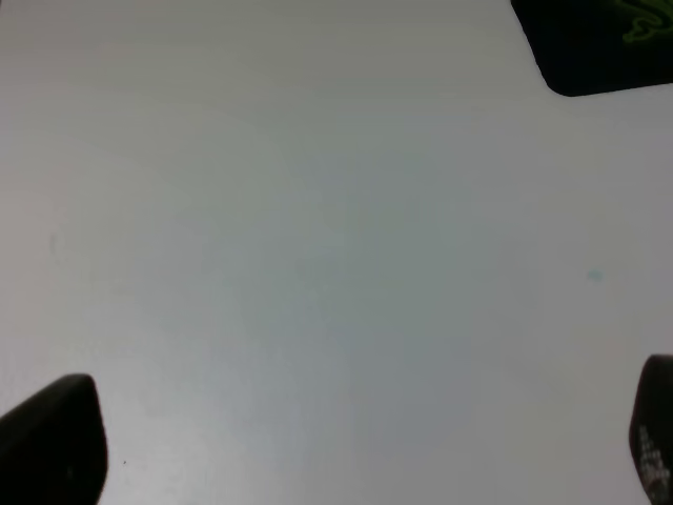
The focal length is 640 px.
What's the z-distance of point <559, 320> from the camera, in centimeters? ~37.1 cm
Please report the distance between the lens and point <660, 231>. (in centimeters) ~40.2 cm
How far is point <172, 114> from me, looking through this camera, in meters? ~0.463 m
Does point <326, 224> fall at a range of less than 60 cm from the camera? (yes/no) yes
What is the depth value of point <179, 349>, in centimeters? ~36.6 cm
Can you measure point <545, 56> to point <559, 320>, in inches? ~8.6 in
